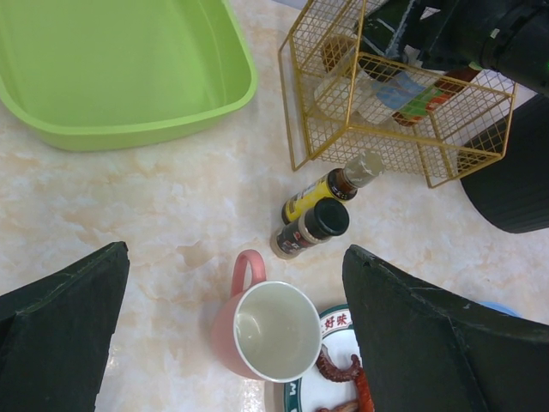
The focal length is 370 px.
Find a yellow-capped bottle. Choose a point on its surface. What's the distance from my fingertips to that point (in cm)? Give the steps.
Where the fingertips would meet: pixel (231, 254), depth ≈ 14.9 cm
Yellow-capped bottle: pixel (338, 184), depth ≈ 37.8 cm
Forward = object depth - fingertip depth = 37.8 - 14.9 = 22.9 cm
Right of the fingertips ≈ 10.9 cm
Down from the fingertips ≈ -4.1 cm
Distance = sqrt(forward^2 + right^2 + down^2) = sqrt(22.9^2 + 10.9^2 + (-4.1)^2) = 25.7 cm
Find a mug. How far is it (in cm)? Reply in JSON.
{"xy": [267, 330], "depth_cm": 38.0}
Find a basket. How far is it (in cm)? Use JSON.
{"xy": [443, 146], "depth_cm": 49.0}
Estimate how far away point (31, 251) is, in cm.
35.8
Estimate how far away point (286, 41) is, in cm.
57.9
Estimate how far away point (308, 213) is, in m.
0.38
